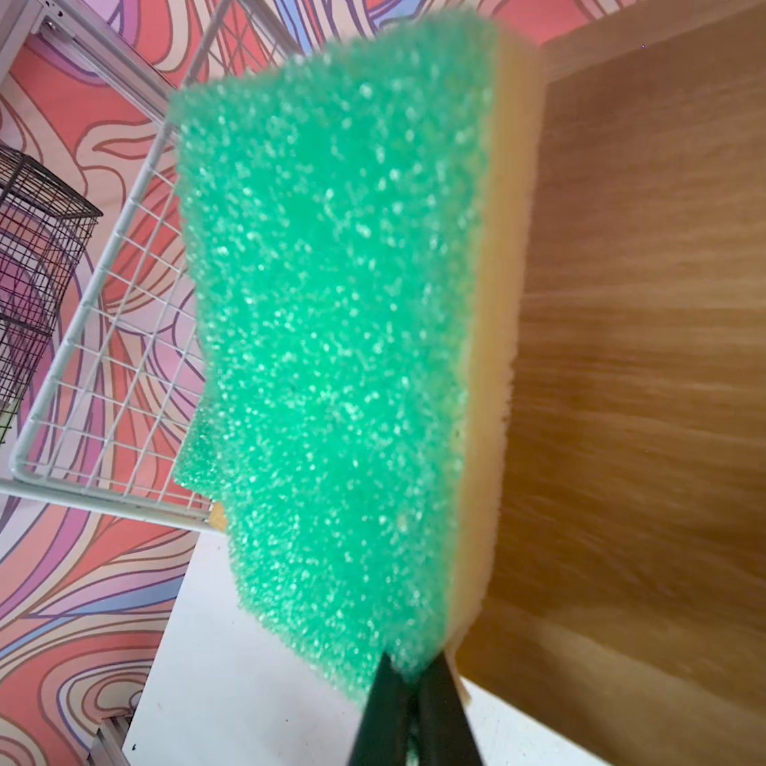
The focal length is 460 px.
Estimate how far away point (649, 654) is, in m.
0.09
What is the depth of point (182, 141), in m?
0.09
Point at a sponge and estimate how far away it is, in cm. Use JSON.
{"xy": [357, 162], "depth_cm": 6.6}
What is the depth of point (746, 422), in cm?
8.8
